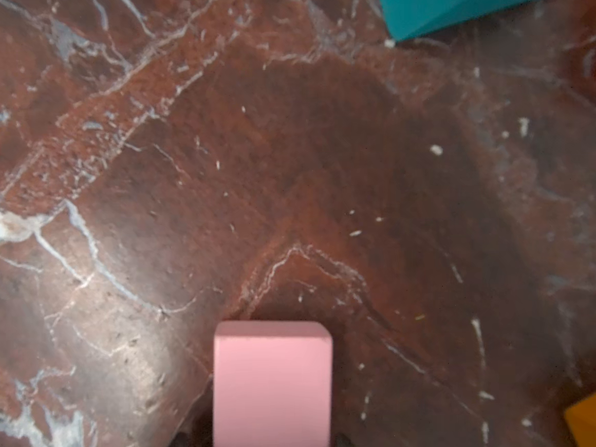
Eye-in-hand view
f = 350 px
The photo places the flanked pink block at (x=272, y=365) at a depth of 8.3 cm.
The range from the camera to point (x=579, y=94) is 11.3 cm.
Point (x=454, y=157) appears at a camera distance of 10.8 cm.
